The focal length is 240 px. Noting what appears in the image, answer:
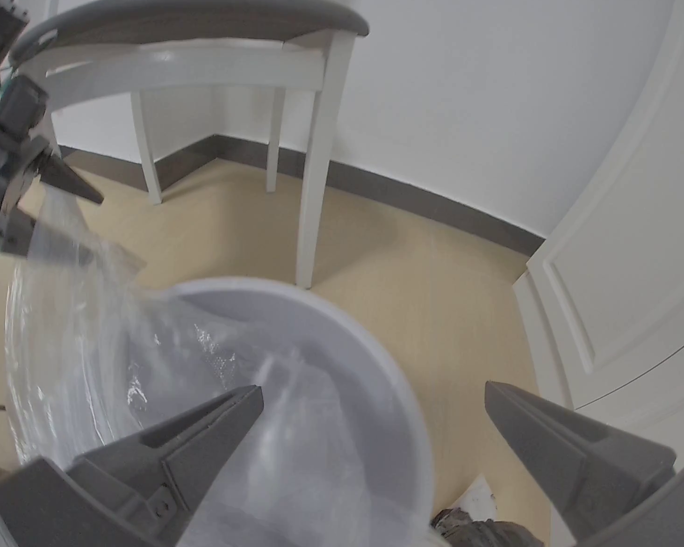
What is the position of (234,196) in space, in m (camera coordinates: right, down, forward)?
(-0.311, -0.219, 0.653)

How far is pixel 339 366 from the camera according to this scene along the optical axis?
0.186m

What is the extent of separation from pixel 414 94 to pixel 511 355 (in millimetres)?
685

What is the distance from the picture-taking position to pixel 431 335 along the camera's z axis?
455 mm

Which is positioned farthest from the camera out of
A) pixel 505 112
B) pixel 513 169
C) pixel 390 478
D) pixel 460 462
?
pixel 513 169

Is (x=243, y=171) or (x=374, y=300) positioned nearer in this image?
(x=374, y=300)

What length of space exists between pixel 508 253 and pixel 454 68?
614 mm

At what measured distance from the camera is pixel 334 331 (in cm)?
17.5

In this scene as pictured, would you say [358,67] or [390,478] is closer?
[390,478]

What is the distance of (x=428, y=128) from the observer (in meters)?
0.571

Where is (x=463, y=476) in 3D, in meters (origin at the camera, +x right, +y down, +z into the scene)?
(0.178, 0.319, 0.277)

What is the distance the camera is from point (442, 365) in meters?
0.413

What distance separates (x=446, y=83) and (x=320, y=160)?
476 mm

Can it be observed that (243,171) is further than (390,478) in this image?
Yes

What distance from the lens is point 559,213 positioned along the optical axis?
594mm

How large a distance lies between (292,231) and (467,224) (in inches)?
22.07

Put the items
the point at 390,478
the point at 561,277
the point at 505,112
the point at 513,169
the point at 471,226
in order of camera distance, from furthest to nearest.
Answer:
the point at 471,226
the point at 513,169
the point at 505,112
the point at 561,277
the point at 390,478

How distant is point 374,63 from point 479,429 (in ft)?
2.757

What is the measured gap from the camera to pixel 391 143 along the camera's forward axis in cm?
63.2

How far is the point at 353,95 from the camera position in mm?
565

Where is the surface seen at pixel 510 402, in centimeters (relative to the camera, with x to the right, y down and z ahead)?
(6.0, 4.8, 6.9)

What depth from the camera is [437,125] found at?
55.7 cm

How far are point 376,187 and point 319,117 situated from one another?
510 millimetres
